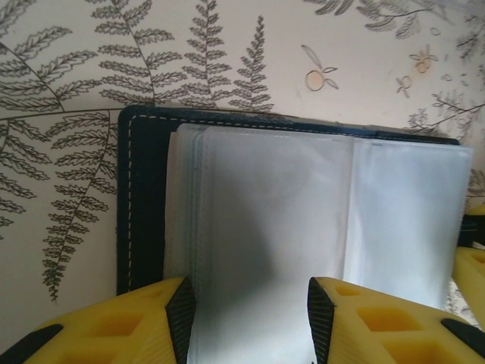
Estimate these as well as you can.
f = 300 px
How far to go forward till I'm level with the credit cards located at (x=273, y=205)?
17 mm

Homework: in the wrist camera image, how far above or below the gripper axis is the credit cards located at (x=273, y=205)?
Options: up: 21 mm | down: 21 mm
up: 21 mm

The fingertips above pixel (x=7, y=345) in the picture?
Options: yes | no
yes

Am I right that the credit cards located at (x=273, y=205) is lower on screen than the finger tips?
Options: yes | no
no

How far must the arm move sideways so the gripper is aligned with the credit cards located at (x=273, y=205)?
right: 8 mm

